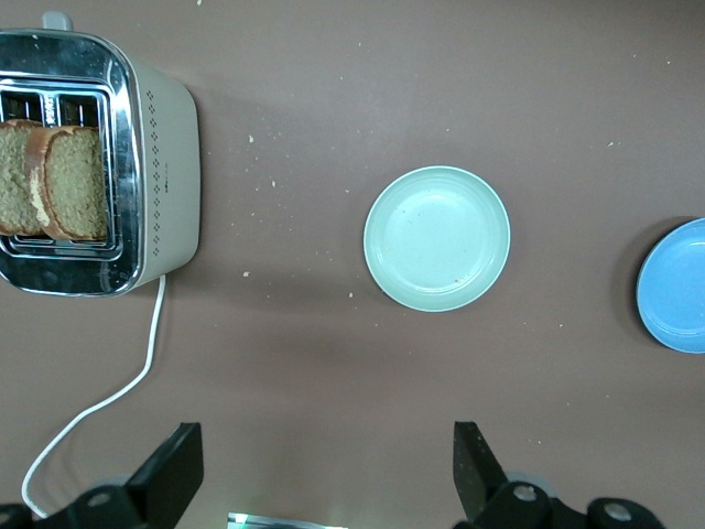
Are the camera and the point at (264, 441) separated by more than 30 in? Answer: No
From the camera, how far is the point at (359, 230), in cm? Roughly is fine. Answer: 59 cm
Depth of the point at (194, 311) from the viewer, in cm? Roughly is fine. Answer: 61 cm
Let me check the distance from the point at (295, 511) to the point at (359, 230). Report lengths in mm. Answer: 463 mm
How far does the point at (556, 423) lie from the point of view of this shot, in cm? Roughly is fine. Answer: 65 cm
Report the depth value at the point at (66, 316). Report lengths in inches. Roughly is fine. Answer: 24 in
